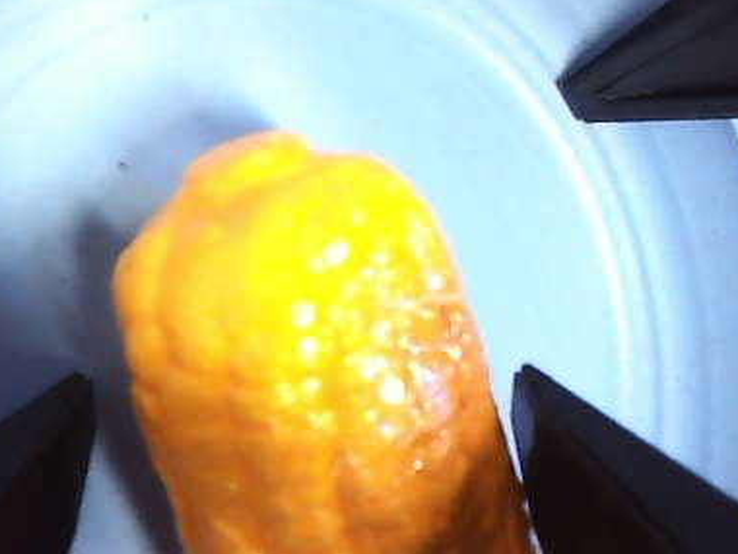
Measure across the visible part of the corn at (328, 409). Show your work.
True size ≈ 4.4 cm
Opposite edges: (150, 455), (487, 369)
Size in pixels = sqrt((487 - 150)^2 + (455 - 369)^2) = 348 px
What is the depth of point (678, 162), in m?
0.188
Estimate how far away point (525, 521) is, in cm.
11.4
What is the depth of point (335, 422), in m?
0.100
